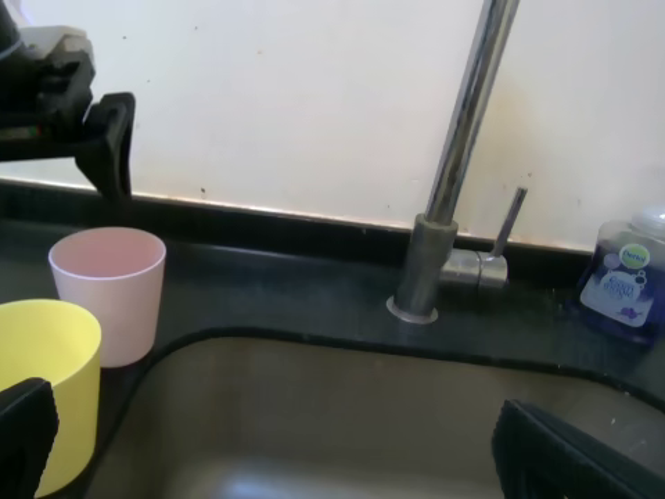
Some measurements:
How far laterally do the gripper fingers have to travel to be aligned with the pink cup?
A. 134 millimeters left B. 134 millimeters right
A
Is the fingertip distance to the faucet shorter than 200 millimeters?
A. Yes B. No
B
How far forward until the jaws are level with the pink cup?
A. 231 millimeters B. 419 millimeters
A
